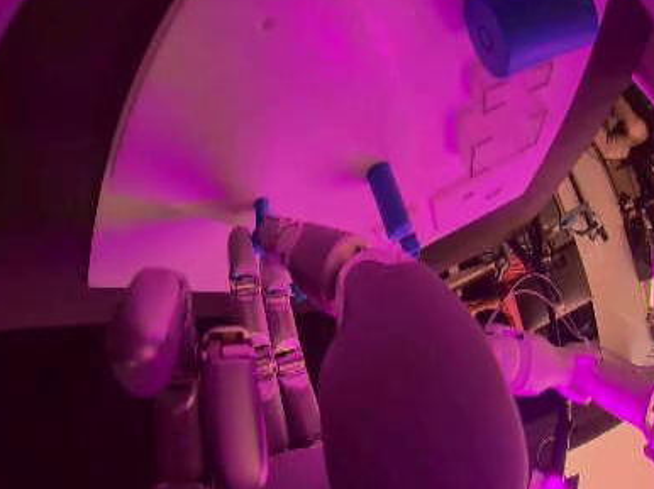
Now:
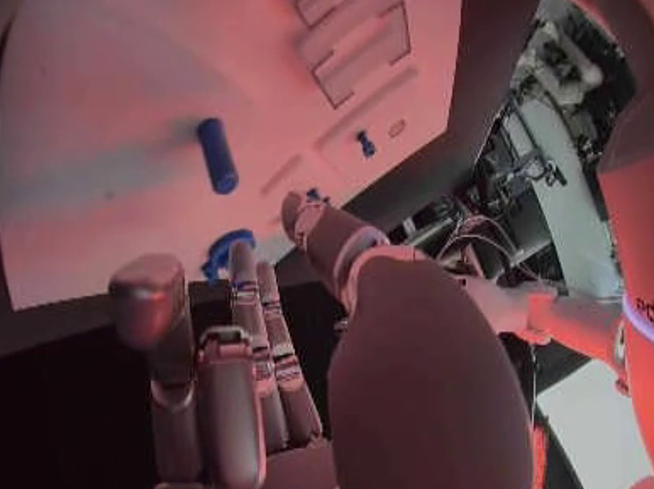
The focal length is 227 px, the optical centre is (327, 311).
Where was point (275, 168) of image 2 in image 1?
hidden
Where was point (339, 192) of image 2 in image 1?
[426, 234]
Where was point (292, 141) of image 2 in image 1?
[418, 191]
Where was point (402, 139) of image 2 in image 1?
[492, 201]
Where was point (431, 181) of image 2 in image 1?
[494, 233]
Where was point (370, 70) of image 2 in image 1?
[503, 153]
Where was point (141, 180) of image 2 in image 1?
[289, 192]
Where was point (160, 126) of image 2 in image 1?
[333, 147]
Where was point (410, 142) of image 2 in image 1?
[495, 203]
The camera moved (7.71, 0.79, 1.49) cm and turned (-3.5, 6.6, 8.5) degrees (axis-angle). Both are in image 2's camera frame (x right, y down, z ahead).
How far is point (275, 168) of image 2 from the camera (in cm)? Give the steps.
Match in image 1: hidden, so can't triangulate
Depth by eye ≈ 19.0 cm
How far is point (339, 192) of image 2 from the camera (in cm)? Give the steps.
Match in image 1: (426, 234)
Lens distortion: too large to triangulate
Depth by eye ≈ 29.2 cm
